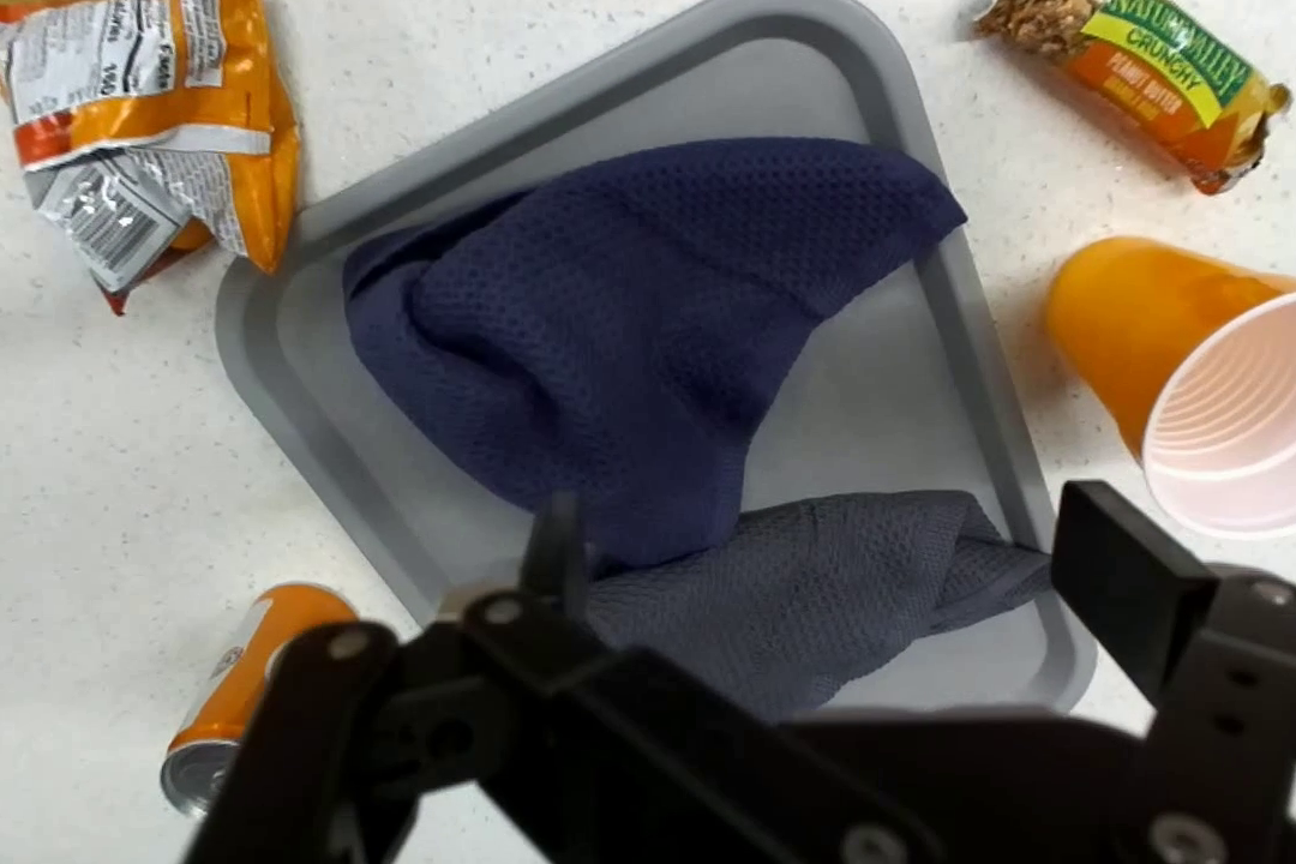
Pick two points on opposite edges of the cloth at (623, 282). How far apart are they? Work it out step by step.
Physical size ≈ 15.9 cm
Opposite edges: (477, 479), (730, 140)
Size in the image = √((730 − 477)² + (479 − 140)²) = 423 px
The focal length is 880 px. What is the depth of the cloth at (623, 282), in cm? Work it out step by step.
Depth = focal length × physical size / size in the image = 880 × 15.9 / 423 = 33.1 cm
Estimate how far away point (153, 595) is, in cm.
44.7
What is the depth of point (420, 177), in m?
0.338
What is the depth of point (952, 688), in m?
0.488
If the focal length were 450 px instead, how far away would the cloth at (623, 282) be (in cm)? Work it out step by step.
Depth = focal length × physical size / size in the image = 450 × 15.9 / 423 = 16.9 cm
